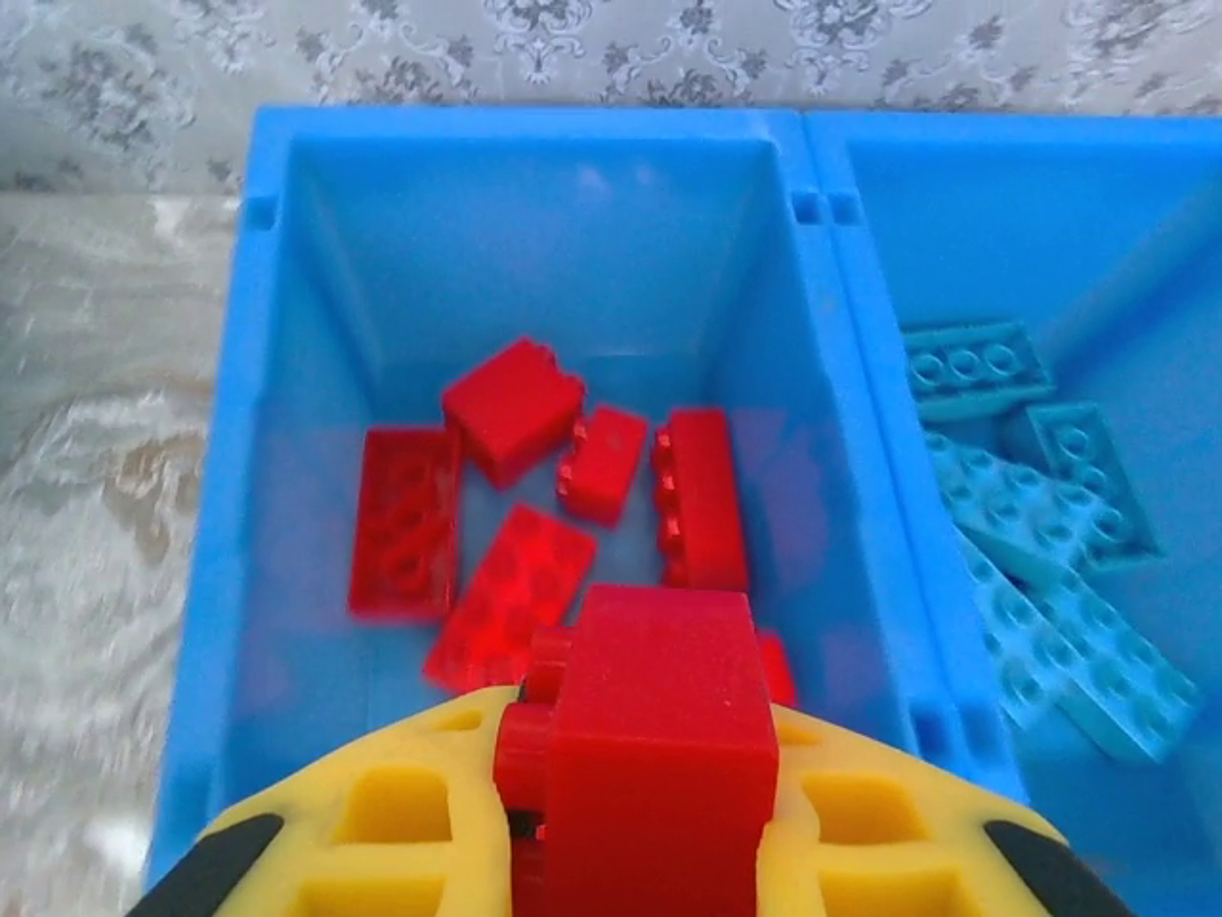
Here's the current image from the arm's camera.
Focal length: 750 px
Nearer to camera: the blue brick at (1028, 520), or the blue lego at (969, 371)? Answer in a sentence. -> Checking the blue brick at (1028, 520) against the blue lego at (969, 371), the one with less depth is the blue brick.
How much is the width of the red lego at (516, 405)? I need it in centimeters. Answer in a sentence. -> The estimated width of the red lego at (516, 405) is 4.2 cm.
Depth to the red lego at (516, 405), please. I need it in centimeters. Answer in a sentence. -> From the viewpoint of this photo, the red lego at (516, 405) is 25.6 cm away.
